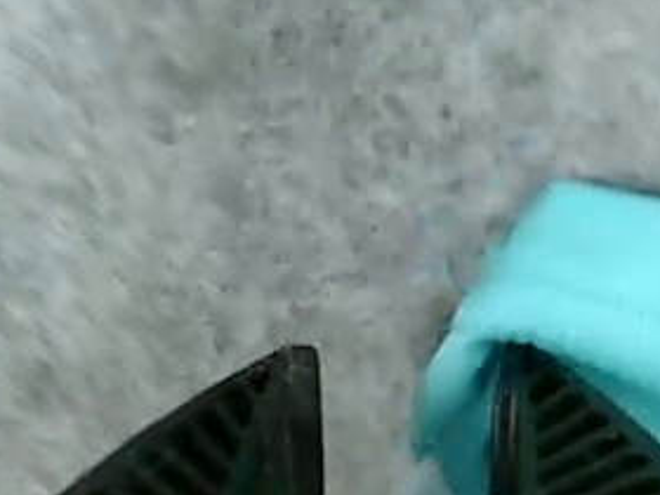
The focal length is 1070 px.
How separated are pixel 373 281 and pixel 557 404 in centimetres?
3.4

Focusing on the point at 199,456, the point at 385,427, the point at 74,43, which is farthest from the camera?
the point at 385,427

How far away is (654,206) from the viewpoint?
4.64 inches

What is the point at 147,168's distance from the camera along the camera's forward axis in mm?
142

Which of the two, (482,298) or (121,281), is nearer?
(482,298)

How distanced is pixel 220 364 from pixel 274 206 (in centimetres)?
3.1

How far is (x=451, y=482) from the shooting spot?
0.157 meters

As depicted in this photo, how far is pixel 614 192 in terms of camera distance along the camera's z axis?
0.394 feet

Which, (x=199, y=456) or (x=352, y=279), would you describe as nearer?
(x=199, y=456)

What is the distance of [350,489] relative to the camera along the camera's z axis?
165 millimetres

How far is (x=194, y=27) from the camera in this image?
0.128 m

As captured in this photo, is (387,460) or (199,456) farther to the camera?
(387,460)

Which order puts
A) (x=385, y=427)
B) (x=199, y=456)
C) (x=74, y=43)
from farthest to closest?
(x=385, y=427) > (x=74, y=43) > (x=199, y=456)

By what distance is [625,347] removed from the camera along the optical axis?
0.386 feet

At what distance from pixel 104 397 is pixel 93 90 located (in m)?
0.055

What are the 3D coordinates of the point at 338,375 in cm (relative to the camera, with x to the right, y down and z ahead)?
(0.1, 1.8, 15.3)

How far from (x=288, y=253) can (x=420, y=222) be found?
2.0cm

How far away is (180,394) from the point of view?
16.5cm

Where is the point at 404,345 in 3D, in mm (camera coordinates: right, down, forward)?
(10, 13, 146)

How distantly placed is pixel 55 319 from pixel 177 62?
0.170 ft

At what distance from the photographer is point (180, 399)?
166 mm

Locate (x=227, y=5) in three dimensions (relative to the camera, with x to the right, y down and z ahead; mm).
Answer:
(-12, -28, 125)

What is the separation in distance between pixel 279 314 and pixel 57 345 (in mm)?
39
